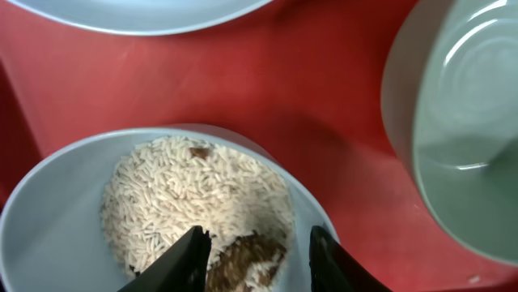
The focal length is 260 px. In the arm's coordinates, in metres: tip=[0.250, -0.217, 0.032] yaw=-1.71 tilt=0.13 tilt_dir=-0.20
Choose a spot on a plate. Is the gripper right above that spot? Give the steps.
Plate: pixel (130, 17)
Spot straight below the gripper: (257, 199)
Offset right in the picture ≈ -0.049 m
Offset up in the picture ≈ 0.077 m
Picture right, in the arm's axes = (cos(yaw), sin(yaw)) = (cos(-1.71), sin(-1.71)) = (-0.139, -0.990)
Picture up, in the arm's axes = (-sin(yaw), cos(yaw)) = (0.990, -0.139)
Move = offset right · picture right + offset up · picture up = -0.049 · (-0.139, -0.990) + 0.077 · (0.990, -0.139) = (0.083, 0.038) m
Goal = tip + move = (0.250, -0.217) + (0.083, 0.038) = (0.333, -0.179) m
Length of the move = √(0.083² + 0.038²) = 0.091 m
Lined up (within 0.02 m)? 0.091 ≥ 0.02, so no
